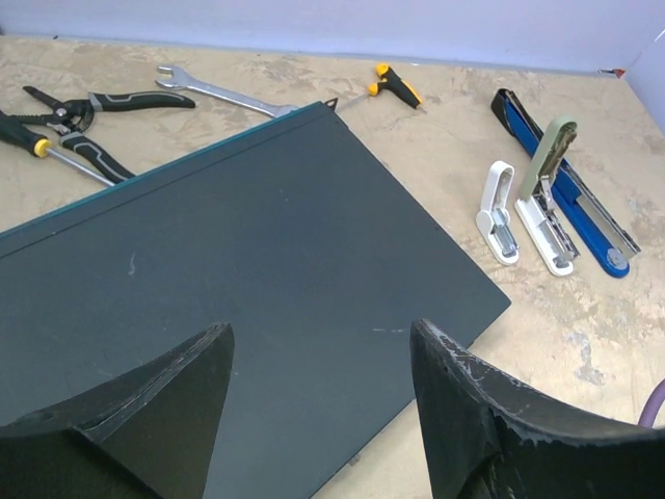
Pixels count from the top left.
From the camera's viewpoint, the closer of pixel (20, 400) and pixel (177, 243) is pixel (20, 400).
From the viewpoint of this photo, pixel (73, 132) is 43.3 centimetres away.
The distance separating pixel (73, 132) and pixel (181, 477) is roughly 42.8 centimetres.
